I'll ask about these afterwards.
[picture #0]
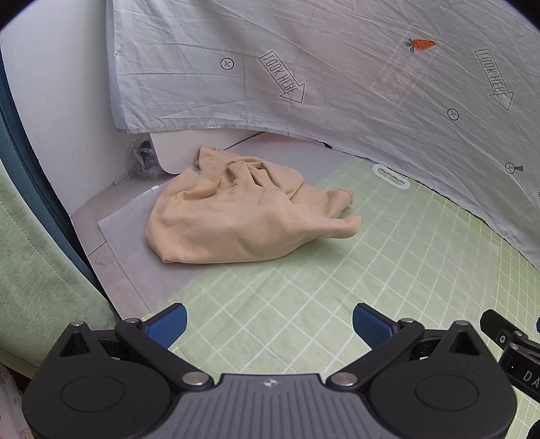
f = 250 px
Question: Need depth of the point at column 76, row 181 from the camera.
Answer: 397mm.

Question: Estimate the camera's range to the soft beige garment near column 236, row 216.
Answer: 357mm.

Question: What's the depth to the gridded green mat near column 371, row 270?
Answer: 363mm.

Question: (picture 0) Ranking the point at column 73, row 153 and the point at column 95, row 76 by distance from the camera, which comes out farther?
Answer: The point at column 73, row 153.

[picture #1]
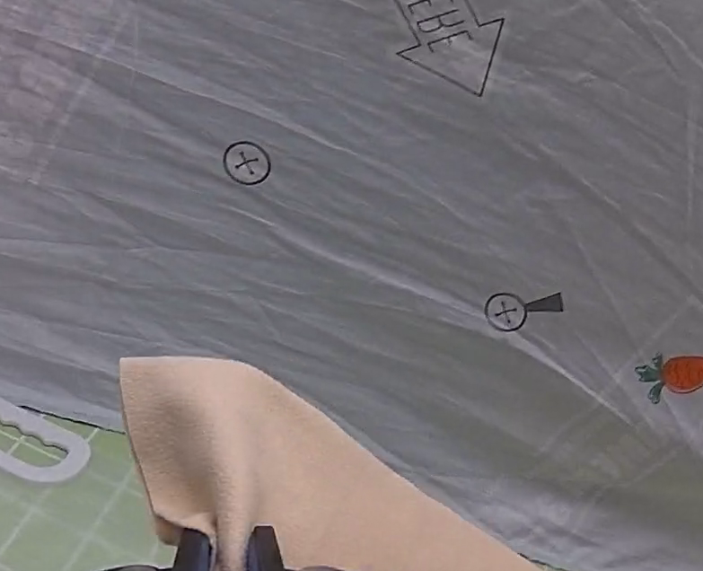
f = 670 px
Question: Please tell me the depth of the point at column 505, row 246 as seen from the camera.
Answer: 412mm.

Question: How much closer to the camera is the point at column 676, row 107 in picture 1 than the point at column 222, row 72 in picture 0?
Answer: 65mm.

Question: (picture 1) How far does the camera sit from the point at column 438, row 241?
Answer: 415mm.

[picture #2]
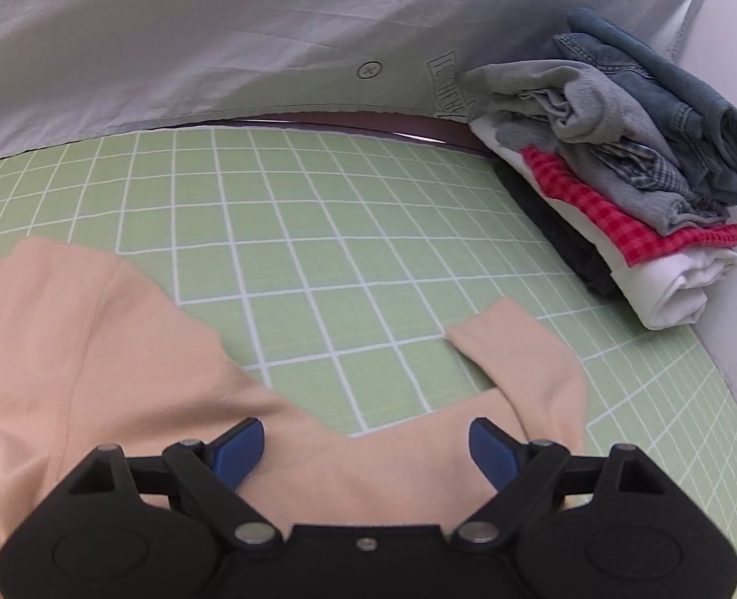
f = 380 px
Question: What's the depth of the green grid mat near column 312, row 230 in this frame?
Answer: 264mm.

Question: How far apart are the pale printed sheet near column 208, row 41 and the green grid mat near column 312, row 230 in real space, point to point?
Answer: 226mm.

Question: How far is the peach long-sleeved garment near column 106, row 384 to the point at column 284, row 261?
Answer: 130mm.

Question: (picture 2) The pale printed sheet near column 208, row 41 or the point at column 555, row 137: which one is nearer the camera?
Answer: The pale printed sheet near column 208, row 41.

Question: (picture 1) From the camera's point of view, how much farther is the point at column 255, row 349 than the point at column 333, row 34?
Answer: 74mm.

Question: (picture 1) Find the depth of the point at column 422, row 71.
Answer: 377mm.

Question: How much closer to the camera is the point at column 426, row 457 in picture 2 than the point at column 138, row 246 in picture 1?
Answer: 249mm.

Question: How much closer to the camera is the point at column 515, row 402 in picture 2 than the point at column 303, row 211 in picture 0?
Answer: 144mm.

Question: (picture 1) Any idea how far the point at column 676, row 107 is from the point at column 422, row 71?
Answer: 154mm.

